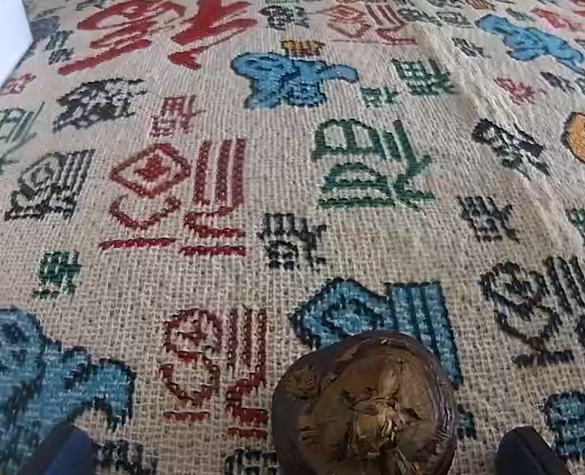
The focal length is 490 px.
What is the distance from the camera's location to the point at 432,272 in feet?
0.48

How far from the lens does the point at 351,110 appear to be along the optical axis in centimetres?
20.7

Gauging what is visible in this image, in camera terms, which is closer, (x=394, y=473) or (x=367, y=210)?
(x=394, y=473)

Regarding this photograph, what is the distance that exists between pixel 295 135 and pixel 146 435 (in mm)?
127

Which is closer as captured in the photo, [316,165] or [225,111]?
[316,165]

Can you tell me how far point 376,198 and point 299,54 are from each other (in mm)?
116

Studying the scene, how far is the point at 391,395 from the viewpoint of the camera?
3.58 inches

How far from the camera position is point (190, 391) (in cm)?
11.9

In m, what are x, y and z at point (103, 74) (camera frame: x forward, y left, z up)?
(0.238, 0.100, 0.090)

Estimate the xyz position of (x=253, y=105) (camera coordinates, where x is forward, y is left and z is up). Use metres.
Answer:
(0.210, 0.017, 0.059)

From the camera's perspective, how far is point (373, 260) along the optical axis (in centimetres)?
14.9

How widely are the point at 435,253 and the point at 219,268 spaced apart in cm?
6.8

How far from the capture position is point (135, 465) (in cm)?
10.4

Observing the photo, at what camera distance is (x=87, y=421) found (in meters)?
0.11

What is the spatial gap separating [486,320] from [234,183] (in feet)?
0.32

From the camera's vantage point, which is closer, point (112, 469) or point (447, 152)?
point (112, 469)

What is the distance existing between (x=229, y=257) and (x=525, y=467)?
103 mm

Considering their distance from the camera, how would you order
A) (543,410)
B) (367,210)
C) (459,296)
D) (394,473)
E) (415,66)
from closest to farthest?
(394,473)
(543,410)
(459,296)
(367,210)
(415,66)

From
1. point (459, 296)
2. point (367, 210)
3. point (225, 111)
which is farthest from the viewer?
point (225, 111)

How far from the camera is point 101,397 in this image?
0.385 ft

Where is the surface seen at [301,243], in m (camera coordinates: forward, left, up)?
(0.154, -0.003, -0.002)

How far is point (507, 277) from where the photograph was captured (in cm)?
14.4
